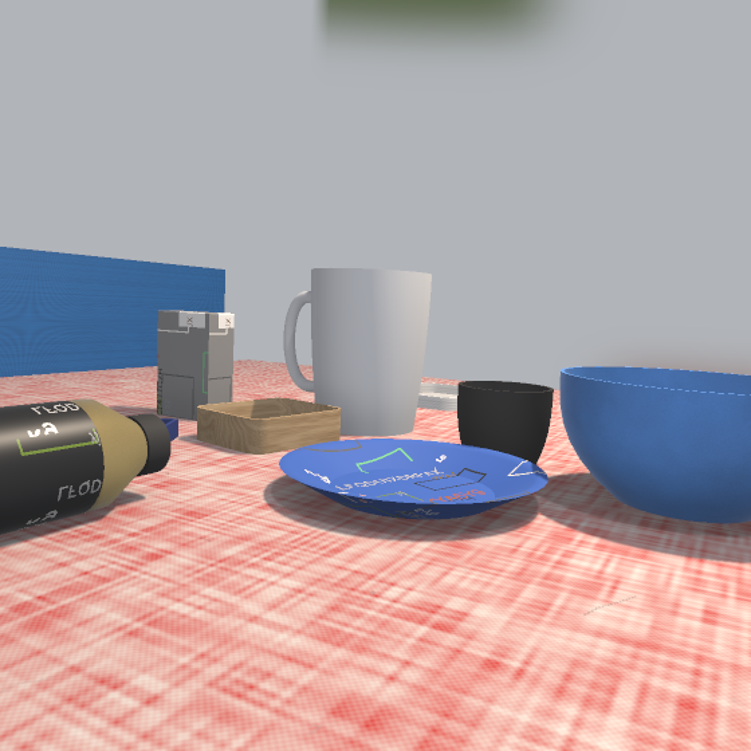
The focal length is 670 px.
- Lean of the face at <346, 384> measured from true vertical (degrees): 5
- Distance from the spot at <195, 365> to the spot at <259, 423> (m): 0.136
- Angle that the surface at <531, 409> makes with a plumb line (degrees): 2
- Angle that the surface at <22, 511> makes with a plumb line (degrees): 29
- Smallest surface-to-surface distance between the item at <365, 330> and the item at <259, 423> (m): 0.009
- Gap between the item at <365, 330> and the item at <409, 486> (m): 0.083
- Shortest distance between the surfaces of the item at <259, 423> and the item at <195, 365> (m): 0.045
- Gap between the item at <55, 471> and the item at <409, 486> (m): 0.054
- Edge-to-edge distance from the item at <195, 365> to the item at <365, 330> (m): 0.042
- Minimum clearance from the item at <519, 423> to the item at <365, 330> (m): 0.066
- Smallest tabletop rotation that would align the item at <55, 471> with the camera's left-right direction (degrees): 57
